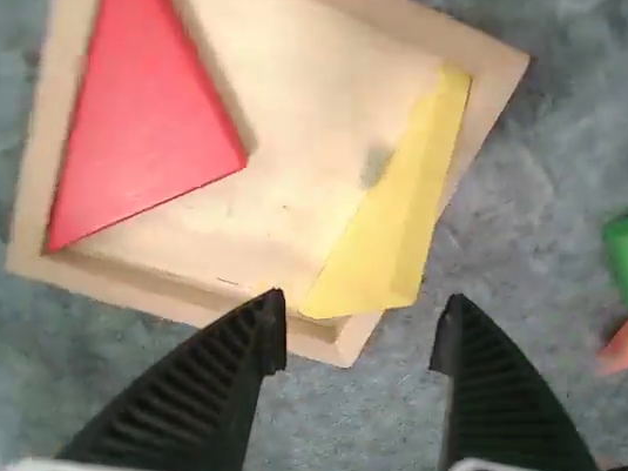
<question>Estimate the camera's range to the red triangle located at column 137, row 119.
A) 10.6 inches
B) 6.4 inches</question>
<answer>B</answer>
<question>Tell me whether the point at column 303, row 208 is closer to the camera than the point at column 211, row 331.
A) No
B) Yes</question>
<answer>A</answer>
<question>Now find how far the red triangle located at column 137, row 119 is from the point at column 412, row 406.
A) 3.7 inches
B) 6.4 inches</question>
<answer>B</answer>
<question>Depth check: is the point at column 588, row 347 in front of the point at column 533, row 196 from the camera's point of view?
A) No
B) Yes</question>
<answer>A</answer>
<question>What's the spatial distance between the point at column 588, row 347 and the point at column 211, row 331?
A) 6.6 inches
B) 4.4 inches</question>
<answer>A</answer>
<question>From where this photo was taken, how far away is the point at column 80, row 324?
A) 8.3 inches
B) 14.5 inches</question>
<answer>A</answer>
